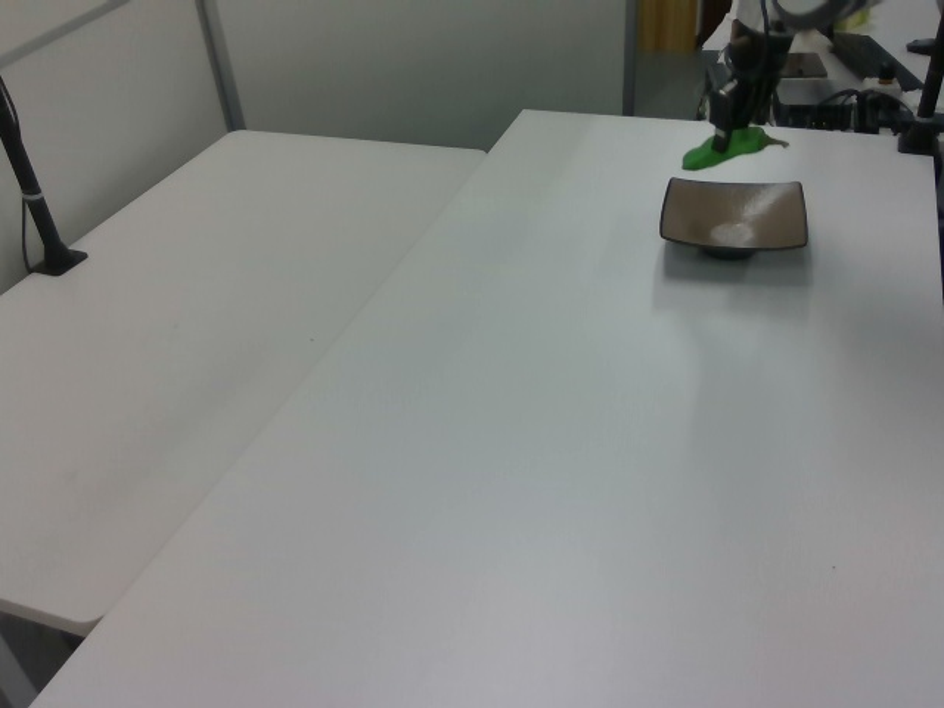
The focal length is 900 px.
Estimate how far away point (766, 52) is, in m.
1.173
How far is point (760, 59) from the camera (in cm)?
117.9
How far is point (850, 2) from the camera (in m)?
0.982
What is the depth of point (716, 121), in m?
1.247
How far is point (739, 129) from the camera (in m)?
1.304
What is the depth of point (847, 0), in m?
0.982
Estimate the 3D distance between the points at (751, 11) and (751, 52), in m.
0.054
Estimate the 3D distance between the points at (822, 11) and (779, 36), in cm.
15.3
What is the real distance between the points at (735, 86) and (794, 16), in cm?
19.3
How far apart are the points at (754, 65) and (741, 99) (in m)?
0.055
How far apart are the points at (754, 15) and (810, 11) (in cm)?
15.1
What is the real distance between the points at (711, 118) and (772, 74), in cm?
9.5
